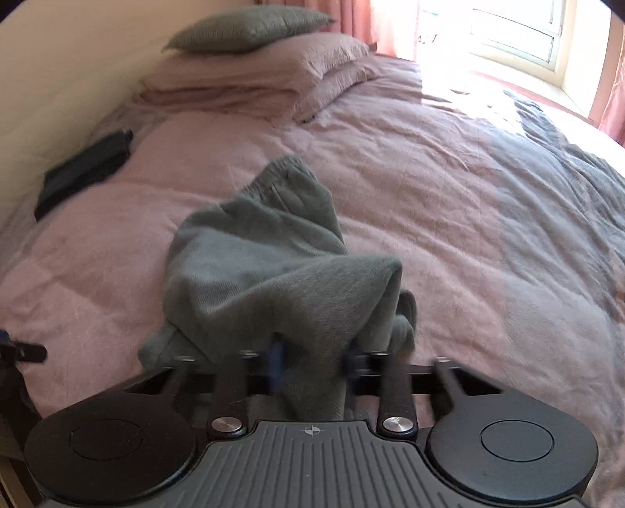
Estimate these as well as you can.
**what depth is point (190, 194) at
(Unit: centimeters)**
roughly 48.6 cm

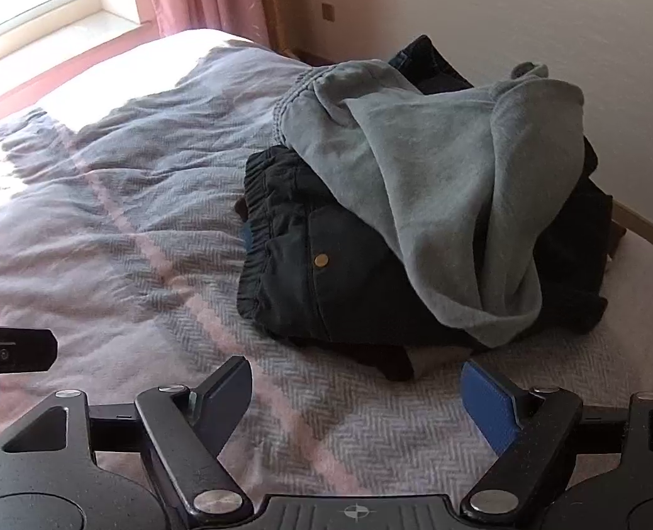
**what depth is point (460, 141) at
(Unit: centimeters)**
roughly 44.3 cm

